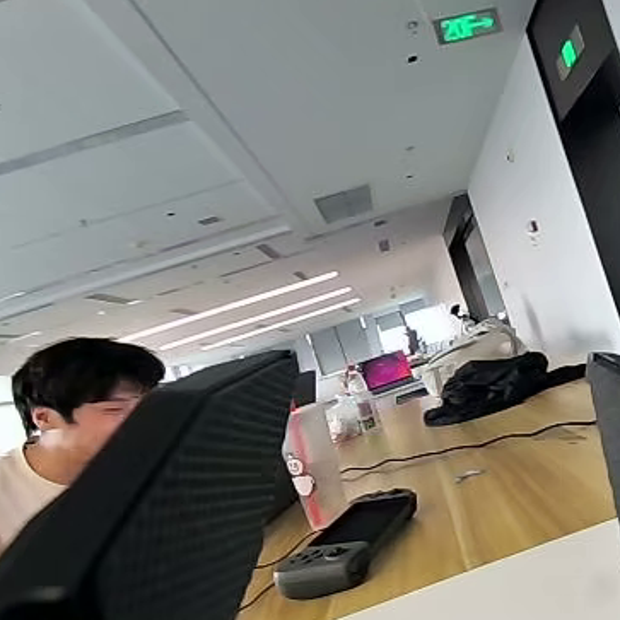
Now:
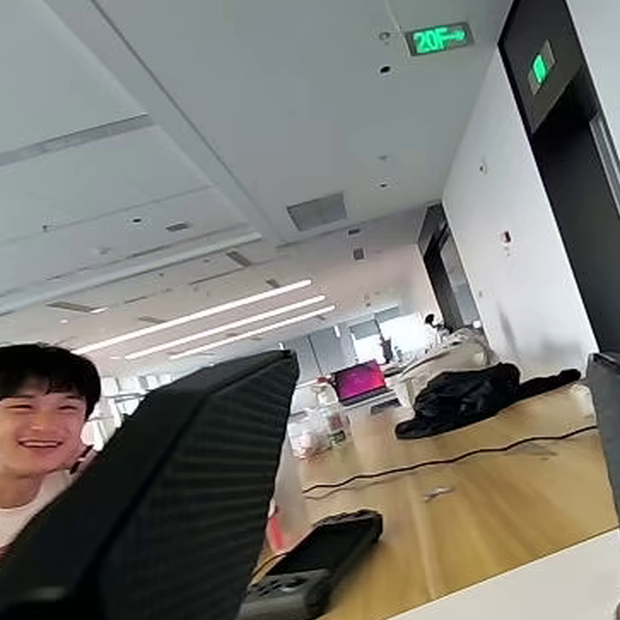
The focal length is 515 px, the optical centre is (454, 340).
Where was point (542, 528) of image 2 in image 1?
[573, 507]
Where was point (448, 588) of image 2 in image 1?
[481, 561]
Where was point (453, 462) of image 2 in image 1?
[482, 446]
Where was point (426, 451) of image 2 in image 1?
[455, 437]
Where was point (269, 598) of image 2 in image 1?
[312, 566]
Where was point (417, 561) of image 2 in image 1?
[451, 536]
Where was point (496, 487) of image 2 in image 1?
[526, 469]
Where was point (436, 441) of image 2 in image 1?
[465, 427]
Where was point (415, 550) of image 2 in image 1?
[449, 527]
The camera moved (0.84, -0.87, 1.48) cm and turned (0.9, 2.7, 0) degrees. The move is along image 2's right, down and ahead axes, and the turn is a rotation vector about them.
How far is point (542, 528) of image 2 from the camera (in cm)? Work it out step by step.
In image 1: (573, 507)
Lens distortion: small
Corrected for the turn = (573, 507) rotated by (-0.9, -2.7, 0) degrees = (548, 514)
Parallax in y = 514 - 528 = -14 px
Pixels from centre = 514 - 340 = 174 px
Depth = (focal length * move down - pixels from centre * move ahead) / parallax = (515 * (-0.87) - 174 * 1.48) / (-14) = (-448.05 - 257.52) / (-14) = -705.57 / (-14) = 50.4 cm
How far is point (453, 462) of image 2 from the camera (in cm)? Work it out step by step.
In image 1: (482, 446)
Lens distortion: small
Corrected for the turn = (482, 446) rotated by (-0.9, -2.7, 0) degrees = (458, 454)
Parallax in y = 454 - 462 = -8 px, too small to triangulate
Depth by eye ≈ 88.0 cm
